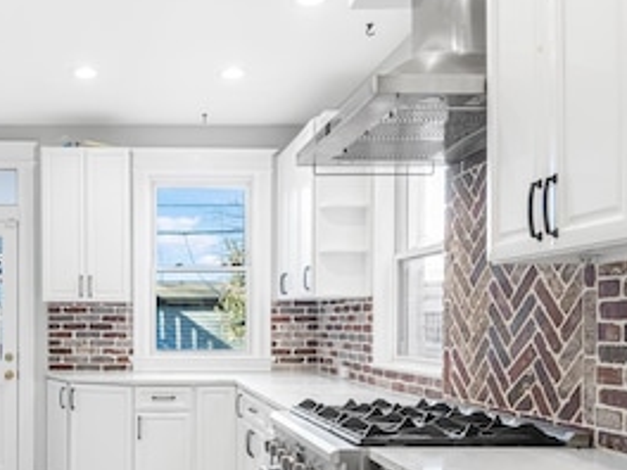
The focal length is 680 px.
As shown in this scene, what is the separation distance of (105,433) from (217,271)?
1440 millimetres

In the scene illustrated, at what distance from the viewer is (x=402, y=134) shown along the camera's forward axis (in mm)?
2576

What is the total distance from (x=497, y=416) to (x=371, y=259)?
1.72 metres

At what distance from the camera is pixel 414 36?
8.61 feet

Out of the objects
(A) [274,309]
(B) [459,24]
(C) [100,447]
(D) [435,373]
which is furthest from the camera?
(A) [274,309]

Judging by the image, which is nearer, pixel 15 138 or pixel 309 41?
pixel 309 41

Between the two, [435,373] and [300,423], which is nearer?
[300,423]

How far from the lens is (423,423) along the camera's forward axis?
221 centimetres

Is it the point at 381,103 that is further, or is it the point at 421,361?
the point at 421,361

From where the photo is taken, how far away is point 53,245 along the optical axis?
4.39m

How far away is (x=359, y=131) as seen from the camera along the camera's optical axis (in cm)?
248

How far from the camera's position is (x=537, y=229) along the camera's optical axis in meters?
1.80

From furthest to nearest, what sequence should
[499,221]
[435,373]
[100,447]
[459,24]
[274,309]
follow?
1. [274,309]
2. [100,447]
3. [435,373]
4. [459,24]
5. [499,221]

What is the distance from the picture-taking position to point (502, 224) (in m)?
1.97

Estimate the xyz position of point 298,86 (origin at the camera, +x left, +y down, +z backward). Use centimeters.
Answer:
(14, -87, -436)

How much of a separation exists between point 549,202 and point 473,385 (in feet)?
4.40

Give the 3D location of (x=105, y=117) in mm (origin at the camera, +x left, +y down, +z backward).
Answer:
(1439, -812, -4645)

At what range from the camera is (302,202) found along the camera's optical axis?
4.31 m

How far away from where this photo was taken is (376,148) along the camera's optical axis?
2.80 meters

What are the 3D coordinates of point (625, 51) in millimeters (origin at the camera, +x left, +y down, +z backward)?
(-572, -338, -1593)

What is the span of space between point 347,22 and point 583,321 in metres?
1.91

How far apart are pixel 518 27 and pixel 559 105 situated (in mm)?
287

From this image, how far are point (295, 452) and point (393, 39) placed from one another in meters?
2.28
